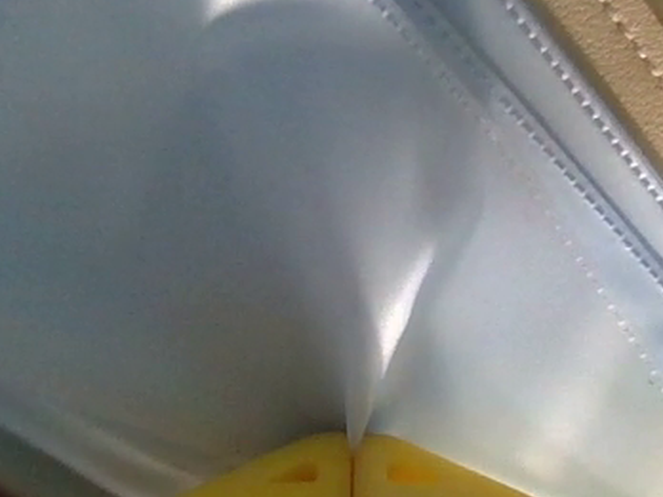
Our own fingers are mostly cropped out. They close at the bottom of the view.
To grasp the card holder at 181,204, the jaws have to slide left.
